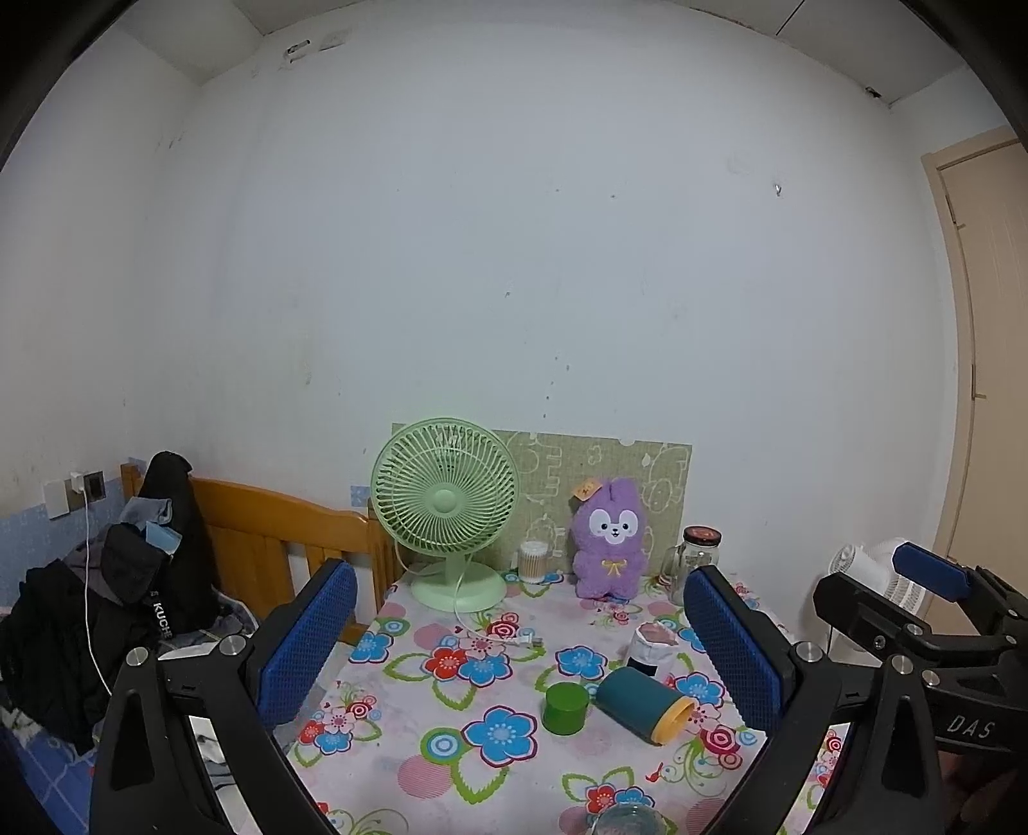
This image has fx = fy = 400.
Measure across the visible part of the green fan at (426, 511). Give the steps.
Real size: about 20.2 cm
Endpoints: (372, 504), (505, 522)
Apparent size = sqrt((505 - 372)^2 + (522 - 504)^2) = 134 px
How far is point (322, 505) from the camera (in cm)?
77.6
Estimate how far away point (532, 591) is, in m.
0.703
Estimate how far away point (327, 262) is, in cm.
69.1
